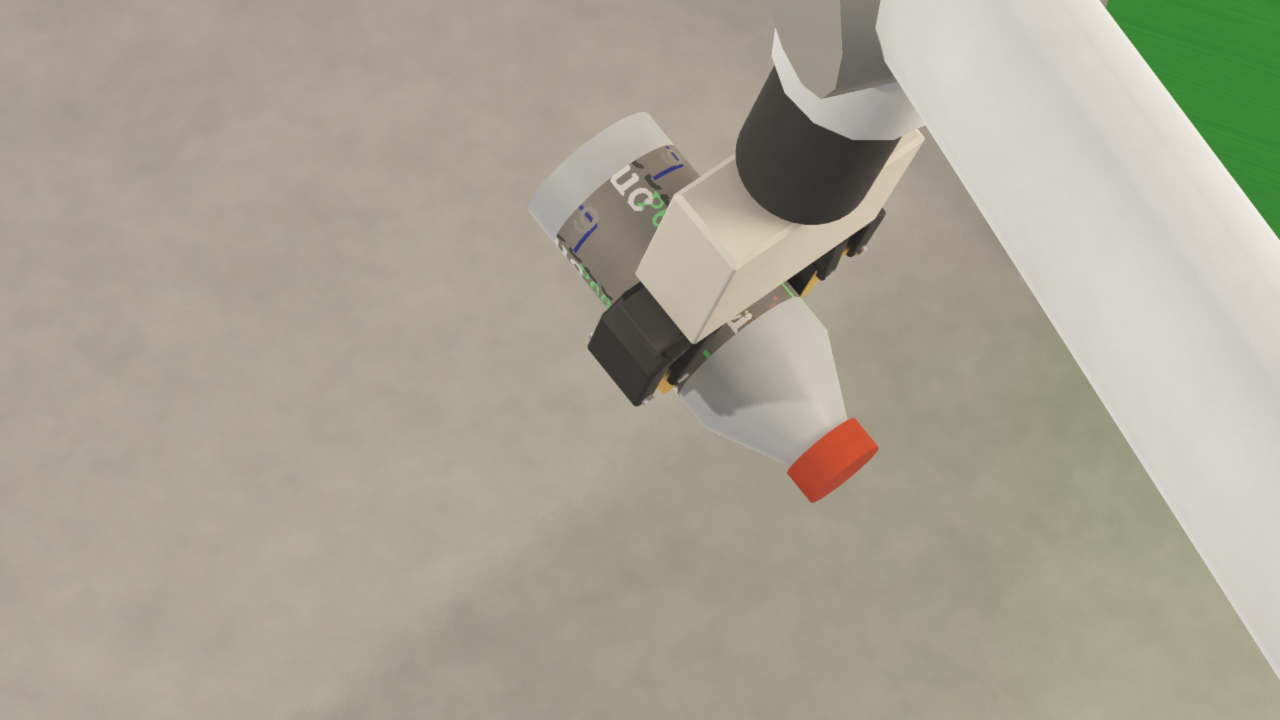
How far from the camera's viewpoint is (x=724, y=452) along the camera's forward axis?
8.267ft

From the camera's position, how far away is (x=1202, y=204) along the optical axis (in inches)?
31.76

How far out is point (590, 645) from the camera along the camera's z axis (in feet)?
7.864

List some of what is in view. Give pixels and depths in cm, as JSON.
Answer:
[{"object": "bottle", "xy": [751, 355], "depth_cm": 116.9}]

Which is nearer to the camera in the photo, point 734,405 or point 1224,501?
point 1224,501

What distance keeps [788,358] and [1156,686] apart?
125.6cm

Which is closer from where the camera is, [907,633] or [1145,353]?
[1145,353]

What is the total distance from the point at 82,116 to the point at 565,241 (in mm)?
1637

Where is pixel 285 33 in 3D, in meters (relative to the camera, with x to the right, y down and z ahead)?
(-0.289, -0.266, 2.840)

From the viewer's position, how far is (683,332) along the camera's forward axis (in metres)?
1.126

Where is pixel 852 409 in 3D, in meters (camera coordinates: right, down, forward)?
(0.155, 0.036, 2.549)

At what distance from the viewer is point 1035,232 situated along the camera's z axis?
0.833m

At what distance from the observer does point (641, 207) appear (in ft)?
3.874

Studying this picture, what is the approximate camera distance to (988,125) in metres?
0.860

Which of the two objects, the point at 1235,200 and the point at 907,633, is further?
the point at 907,633

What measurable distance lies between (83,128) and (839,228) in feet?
5.631

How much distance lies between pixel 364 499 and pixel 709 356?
1.339 meters

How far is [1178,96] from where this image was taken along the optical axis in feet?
7.999
